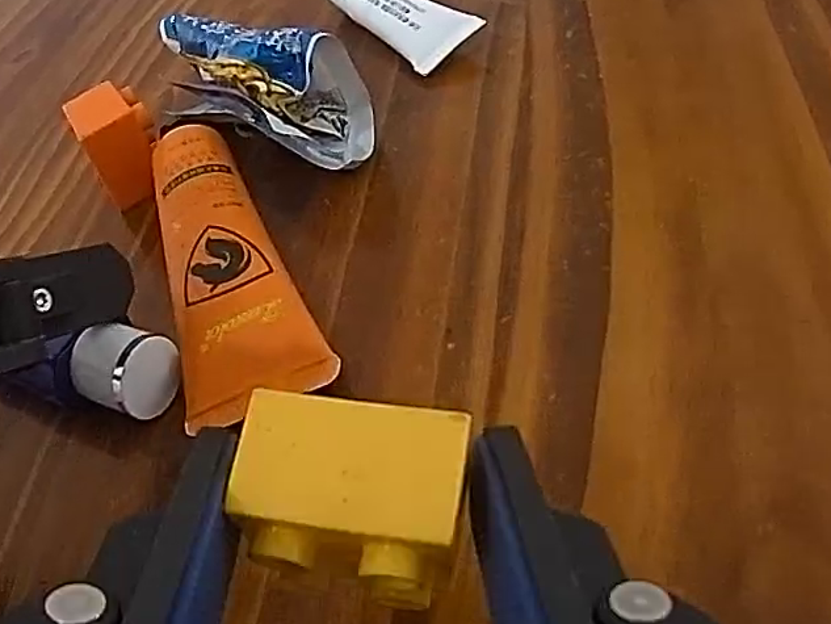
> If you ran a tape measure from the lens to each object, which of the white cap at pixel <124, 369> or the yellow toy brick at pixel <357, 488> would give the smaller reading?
the yellow toy brick
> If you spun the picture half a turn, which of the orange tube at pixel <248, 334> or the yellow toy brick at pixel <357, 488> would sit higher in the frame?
the yellow toy brick
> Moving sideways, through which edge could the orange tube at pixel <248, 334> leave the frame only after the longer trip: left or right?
right
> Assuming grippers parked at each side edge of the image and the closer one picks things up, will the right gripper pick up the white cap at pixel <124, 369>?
no
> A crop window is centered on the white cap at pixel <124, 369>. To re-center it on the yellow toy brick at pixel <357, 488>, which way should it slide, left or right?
right
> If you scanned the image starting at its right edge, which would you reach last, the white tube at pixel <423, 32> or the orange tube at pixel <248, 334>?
the orange tube
